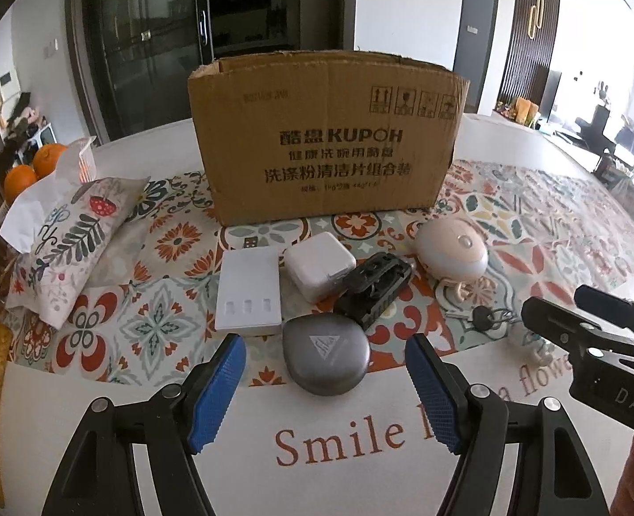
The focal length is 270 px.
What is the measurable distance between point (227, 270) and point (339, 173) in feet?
0.409

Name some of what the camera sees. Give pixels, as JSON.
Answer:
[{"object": "black clip", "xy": [375, 286]}]

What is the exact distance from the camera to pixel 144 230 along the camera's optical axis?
265 millimetres

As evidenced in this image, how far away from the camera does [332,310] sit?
0.658 feet

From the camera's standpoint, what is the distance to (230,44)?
222.7 cm

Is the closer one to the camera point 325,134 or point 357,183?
point 325,134

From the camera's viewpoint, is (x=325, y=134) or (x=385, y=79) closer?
(x=385, y=79)

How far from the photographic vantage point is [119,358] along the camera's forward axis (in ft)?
0.546

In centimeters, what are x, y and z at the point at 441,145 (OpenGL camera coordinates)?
(11.3, 10.4, -21.5)

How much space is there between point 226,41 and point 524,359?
11.415 ft

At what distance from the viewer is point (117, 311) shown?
0.639 ft

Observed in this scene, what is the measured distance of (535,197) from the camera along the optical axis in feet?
1.049

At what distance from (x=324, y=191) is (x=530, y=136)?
74.0 cm

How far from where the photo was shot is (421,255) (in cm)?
21.3

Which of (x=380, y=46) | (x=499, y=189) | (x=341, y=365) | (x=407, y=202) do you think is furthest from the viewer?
(x=380, y=46)

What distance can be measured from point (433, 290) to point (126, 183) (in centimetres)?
35.8

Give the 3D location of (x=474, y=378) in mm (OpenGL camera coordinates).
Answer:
(113, -86, -158)

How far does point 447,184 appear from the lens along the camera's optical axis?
0.320m
